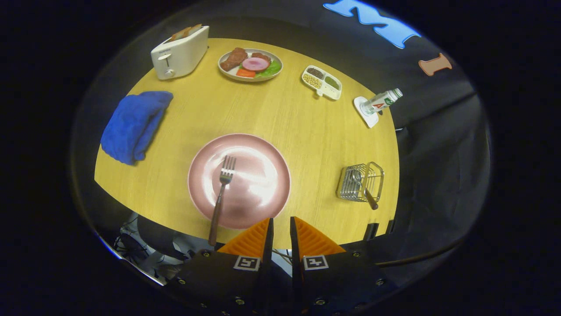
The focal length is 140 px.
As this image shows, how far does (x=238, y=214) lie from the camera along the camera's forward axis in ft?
0.842

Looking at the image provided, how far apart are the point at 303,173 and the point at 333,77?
49.1 cm

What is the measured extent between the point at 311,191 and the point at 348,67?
674mm

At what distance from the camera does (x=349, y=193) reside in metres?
0.343

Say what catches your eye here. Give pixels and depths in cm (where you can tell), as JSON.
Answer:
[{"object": "white toaster", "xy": [179, 52]}, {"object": "wire cutlery holder", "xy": [361, 182]}, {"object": "folded blue cloth", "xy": [133, 125]}, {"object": "round wooden table", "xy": [285, 118], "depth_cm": 35.9}, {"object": "spoon", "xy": [370, 199], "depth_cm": 24.0}, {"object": "small divided dish", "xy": [322, 82], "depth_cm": 43.4}]

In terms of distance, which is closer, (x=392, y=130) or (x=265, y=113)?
(x=265, y=113)

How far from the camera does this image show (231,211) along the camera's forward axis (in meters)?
0.253

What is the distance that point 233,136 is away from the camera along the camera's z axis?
0.270 meters

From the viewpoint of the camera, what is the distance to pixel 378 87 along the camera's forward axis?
1.822 feet

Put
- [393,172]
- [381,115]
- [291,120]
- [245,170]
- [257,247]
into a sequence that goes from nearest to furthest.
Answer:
1. [257,247]
2. [245,170]
3. [291,120]
4. [393,172]
5. [381,115]

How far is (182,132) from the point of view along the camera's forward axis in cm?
25.5

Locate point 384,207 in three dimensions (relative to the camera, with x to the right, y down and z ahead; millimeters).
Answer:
(418, 227, 447)

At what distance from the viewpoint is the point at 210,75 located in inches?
11.82

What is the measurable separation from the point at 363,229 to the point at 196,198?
20.34 inches

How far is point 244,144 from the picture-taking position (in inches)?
11.29

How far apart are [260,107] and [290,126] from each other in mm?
97

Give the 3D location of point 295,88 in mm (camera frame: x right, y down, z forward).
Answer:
(34, -265, 398)

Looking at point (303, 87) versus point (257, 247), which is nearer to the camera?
point (257, 247)
